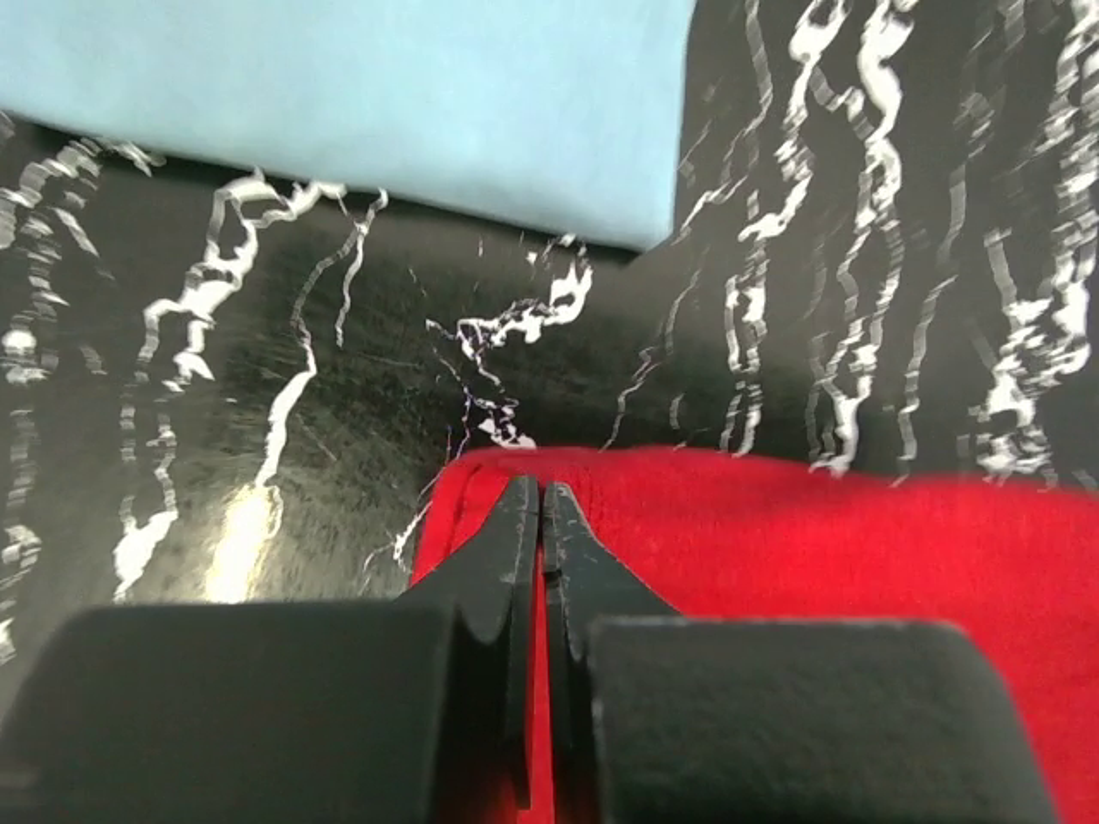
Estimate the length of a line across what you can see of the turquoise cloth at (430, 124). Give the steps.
Real size ≈ 23.4 cm
Edges: (48, 124), (680, 124)
Apparent size = 680 - 48 = 632 px
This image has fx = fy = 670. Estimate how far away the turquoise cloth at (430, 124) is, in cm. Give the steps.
Depth = focal length · real size / apparent size = 670 · 23.4 / 632 = 24.8 cm
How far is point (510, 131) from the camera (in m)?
0.26
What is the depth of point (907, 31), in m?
0.35
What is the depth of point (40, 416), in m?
0.24
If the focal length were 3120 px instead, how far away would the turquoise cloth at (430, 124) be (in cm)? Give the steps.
Depth = focal length · real size / apparent size = 3120 · 23.4 / 632 = 115.5 cm
